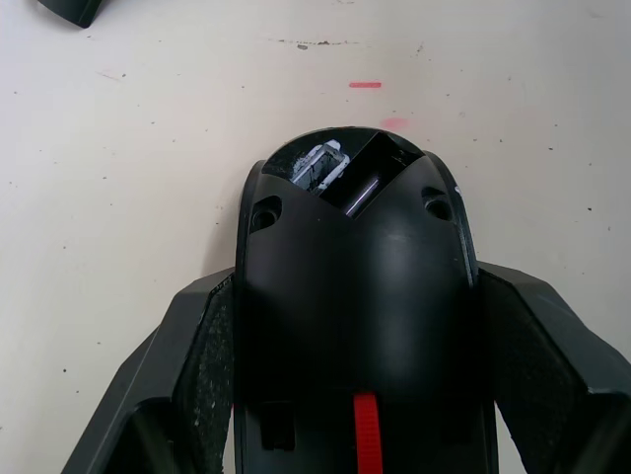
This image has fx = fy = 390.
From the viewpoint of this photo, the spot at x=198, y=360 is 6.3 cm away.
The spot at x=604, y=364 sits 5.7 cm from the camera.
From where the picture was taken, the spot at x=412, y=238 is about 8.8 cm away.
